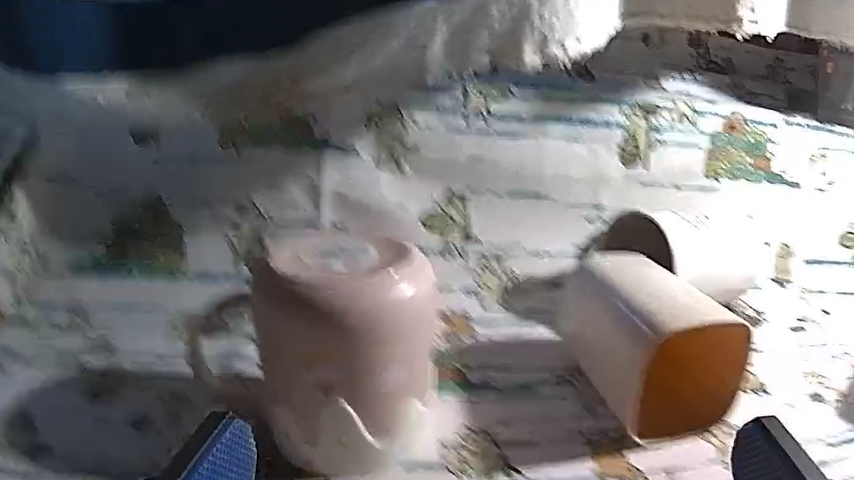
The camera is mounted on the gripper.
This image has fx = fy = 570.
Q1. In a photo editor, should I drag the beige square cup at column 655, row 357 right or left to bring it horizontally closer to the pink mug at column 345, row 348?
A1. left

Q2. When the wrist drifts left in the image from above the pink mug at column 345, row 348, is it going toward or away from the beige square cup at column 655, row 357?
A2. away from

Q3. With a depth crop keeping only points closer than some threshold, which of the pink mug at column 345, row 348 or the white cup at column 687, row 251 could be kept while the other is removed?
A3. the pink mug

Q4. Pushed sideways the short way to the frame's border, which border does the white cup at column 687, row 251 hit, left or right?
A4. right

